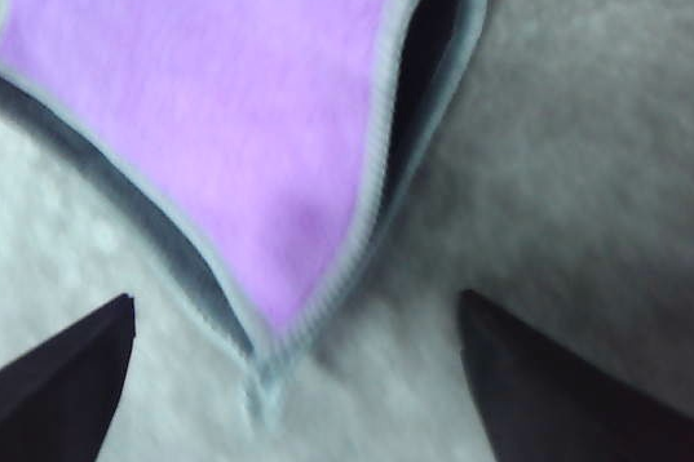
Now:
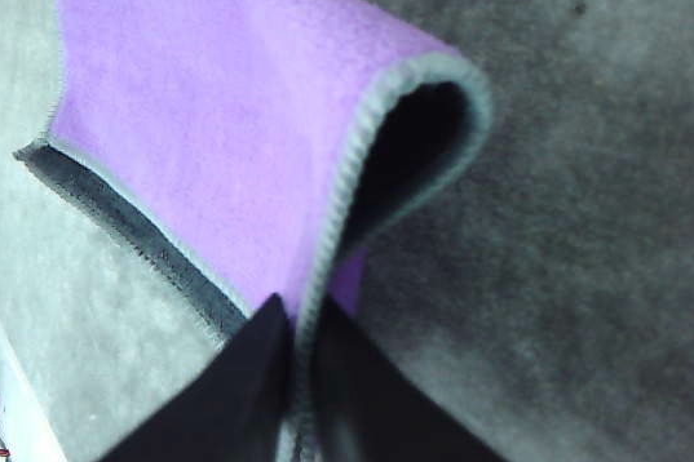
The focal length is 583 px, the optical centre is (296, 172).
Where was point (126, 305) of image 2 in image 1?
[66, 228]
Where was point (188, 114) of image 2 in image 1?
[133, 34]
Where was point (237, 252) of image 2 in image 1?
[177, 166]
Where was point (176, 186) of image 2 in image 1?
[120, 106]
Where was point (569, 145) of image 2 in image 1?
[476, 52]
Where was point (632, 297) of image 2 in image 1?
[518, 182]
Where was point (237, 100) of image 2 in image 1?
[182, 18]
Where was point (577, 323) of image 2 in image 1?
[472, 208]
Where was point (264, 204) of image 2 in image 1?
[205, 119]
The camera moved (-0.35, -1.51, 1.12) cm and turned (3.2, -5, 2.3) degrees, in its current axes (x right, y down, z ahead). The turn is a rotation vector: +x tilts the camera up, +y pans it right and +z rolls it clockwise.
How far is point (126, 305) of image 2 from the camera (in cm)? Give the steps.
In image 1: (66, 228)
Lens distortion: small
With the camera's turn undone = (66, 228) rotated by (-3.2, 5, -2.3) degrees = (125, 267)
Shift in y = 267 - 305 = -38 px
Pixels from centre = 267 - 172 = 95 px
Depth = (focal length * move down - pixels from centre * move ahead) / shift = (583 * (-1.51) - 95 * 1.12) / (-38) = (-880.33 - 106.4) / (-38) = -986.73 / (-38) = 26.0 cm
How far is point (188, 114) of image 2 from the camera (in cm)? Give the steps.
In image 1: (133, 34)
Lens distortion: small
With the camera's turn undone = (133, 34) rotated by (-3.2, 5, -2.3) degrees = (184, 76)
Shift in y = 76 - 114 = -38 px
Pixels from centre = 76 - 172 = -96 px
Depth = (focal length * move down - pixels from centre * move ahead) / shift = (583 * (-1.51) - (-96) * 1.12) / (-38) = (-880.33 - (-107.52)) / (-38) = -772.81 / (-38) = 20.3 cm
